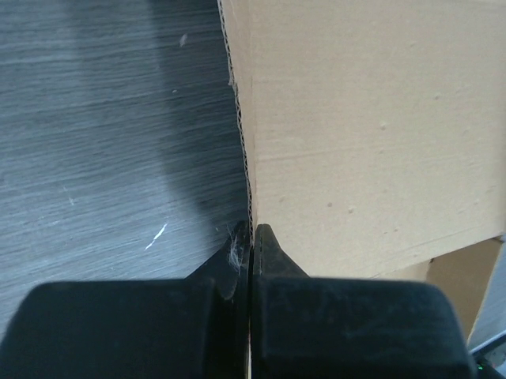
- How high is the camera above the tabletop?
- around 19.1 cm
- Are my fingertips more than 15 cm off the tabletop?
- no
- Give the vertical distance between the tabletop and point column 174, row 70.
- around 0.0 cm
